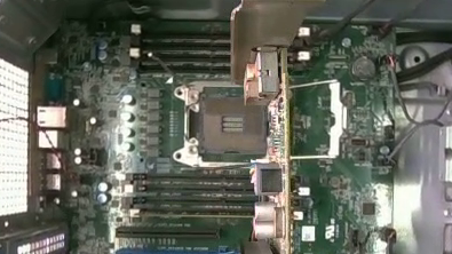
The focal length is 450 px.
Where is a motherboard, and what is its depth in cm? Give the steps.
Position in the image: (184, 171)
Edge pixels: (67, 195), (392, 190)
Span in the image = √((392 - 67)² + (195 - 190)²) = 325 px
True span ≈ 28.6 cm
Distance from the camera = focal length × true span / span in the image = 450 × 28.6 / 325 = 39.6 cm
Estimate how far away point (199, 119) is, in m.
0.395
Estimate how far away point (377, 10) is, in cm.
36.7
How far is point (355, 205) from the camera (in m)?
0.398
